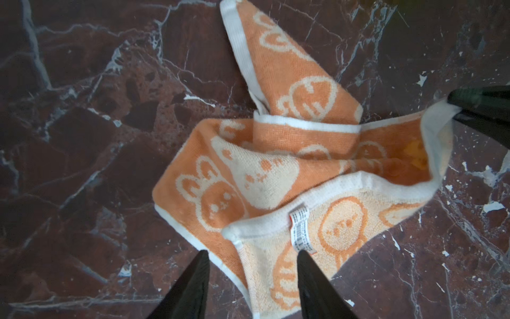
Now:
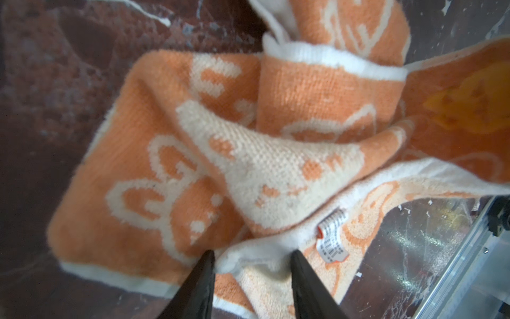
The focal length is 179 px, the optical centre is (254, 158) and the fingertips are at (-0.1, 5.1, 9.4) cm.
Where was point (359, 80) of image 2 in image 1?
[304, 131]
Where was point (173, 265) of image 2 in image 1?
[199, 227]
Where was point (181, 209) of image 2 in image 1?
[207, 195]
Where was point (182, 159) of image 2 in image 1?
[211, 169]
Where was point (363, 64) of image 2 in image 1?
[306, 123]
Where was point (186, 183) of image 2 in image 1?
[211, 182]
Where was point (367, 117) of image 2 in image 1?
[316, 152]
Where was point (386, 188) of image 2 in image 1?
[354, 207]
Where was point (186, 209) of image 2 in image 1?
[209, 196]
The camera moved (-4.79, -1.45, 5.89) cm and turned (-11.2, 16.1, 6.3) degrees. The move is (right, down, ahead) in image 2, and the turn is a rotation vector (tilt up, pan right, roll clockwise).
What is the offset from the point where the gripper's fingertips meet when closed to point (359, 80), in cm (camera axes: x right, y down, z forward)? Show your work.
Same point in image 1: (304, 131)
Lens distortion: small
With the camera's turn undone = (304, 131) rotated by (11.2, -16.1, -6.3) degrees = (248, 92)
Parallax in x = 248 - 359 = -111 px
Pixels from centre = 248 - 254 = -6 px
Depth = (focal length * move right - pixels from centre * move ahead) / parallax = (179 * (-4.79) - (-6) * 5.89) / (-111) = (-857.41 - (-35.34)) / (-111) = -822.07 / (-111) = 7.4 cm
Right of the camera ≈ 4.4 cm
Down from the camera ≈ -3.0 cm
From the fingertips = (right, down, depth) - fingertips = (4.4, -3.0, 7.4) - (-0.1, 5.1, 9.4) = (4.5, -8.1, -2.0) cm
Between the fingers? no
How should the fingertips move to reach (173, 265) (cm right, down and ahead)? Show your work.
Same point in image 1: (199, 227)
Lens distortion: small
With the camera's turn undone = (199, 227) rotated by (11.2, -16.1, -6.3) degrees = (150, 204)
Parallax in y = 204 - 265 = -61 px
Pixels from centre = 204 - 158 = 46 px
Depth = (focal length * move down - pixels from centre * move ahead) / parallax = (179 * (-1.45) - 46 * 5.89) / (-61) = (-259.55 - 270.94) / (-61) = -530.49 / (-61) = 8.7 cm
Right of the camera ≈ -3.9 cm
Down from the camera ≈ 4.8 cm
From the fingertips = (right, down, depth) - fingertips = (-3.9, 4.8, 8.7) - (-0.1, 5.1, 9.4) = (-3.8, -0.3, -0.7) cm
Between the fingers? maybe
